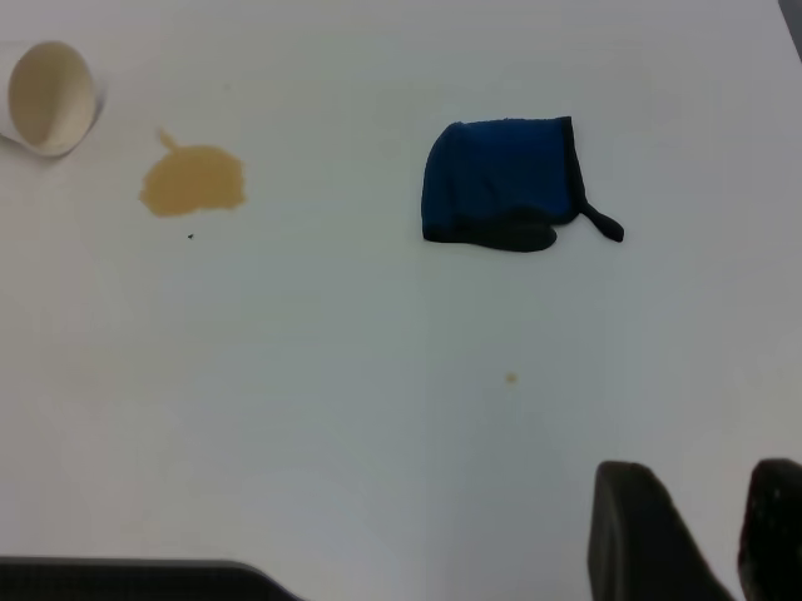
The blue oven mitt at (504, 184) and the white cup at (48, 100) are 378 millimetres apart.
